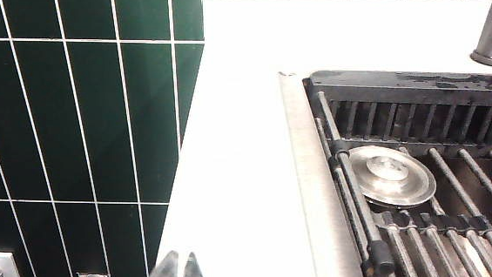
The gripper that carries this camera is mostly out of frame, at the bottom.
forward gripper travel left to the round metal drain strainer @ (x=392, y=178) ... 22.0 centimeters
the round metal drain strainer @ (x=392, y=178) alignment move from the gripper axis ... Right by 16.2 centimeters / down by 15.1 centimeters
